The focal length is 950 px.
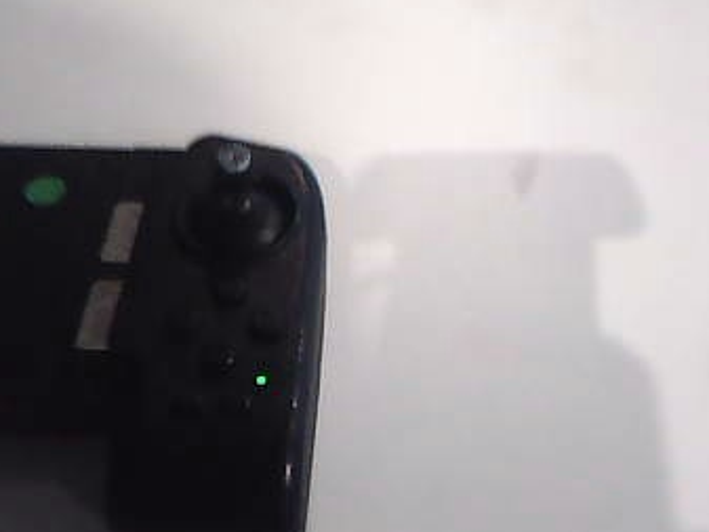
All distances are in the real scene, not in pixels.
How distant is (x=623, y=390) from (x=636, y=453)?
17 millimetres

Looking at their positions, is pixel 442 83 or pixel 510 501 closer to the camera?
pixel 510 501

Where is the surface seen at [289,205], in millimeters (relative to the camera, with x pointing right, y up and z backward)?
(-16, 15, -232)

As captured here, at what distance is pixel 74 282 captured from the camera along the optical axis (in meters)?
0.23

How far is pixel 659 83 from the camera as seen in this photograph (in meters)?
0.32

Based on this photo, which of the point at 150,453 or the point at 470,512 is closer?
the point at 150,453

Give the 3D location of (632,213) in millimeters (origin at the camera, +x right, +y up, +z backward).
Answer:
(82, 16, -283)

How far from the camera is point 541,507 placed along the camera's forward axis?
230mm

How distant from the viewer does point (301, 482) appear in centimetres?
20.3

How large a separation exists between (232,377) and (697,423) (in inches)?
4.65

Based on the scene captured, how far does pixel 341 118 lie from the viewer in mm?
308

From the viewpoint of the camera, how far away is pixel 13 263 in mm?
236

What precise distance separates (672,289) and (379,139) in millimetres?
99

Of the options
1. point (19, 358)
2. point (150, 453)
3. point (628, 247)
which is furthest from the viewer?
point (628, 247)

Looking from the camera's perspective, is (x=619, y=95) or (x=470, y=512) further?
(x=619, y=95)

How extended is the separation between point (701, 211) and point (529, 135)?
0.06 metres

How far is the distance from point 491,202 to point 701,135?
7.5cm

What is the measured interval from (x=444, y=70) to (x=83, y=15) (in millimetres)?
132

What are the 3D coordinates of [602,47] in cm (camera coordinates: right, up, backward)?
(8.6, 7.6, -32.7)

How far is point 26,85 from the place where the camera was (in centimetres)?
31.8

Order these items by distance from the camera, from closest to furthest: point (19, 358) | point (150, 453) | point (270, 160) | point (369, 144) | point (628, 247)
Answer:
point (150, 453)
point (19, 358)
point (270, 160)
point (628, 247)
point (369, 144)

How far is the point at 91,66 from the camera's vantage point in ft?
1.06

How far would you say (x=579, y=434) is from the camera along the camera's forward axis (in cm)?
24.1
